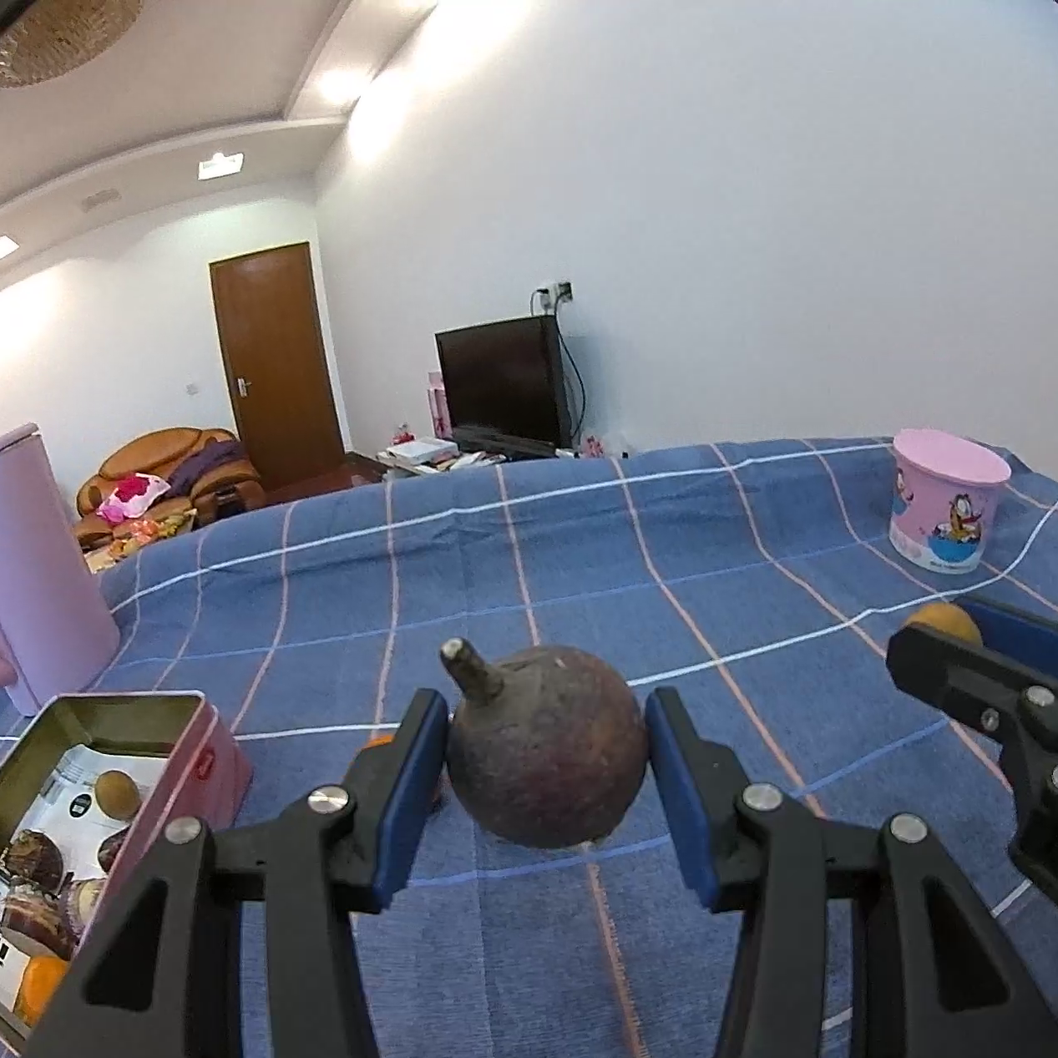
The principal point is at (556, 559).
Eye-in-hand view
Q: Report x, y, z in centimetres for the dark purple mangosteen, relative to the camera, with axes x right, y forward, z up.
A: (0.1, 9.7, -3.6)
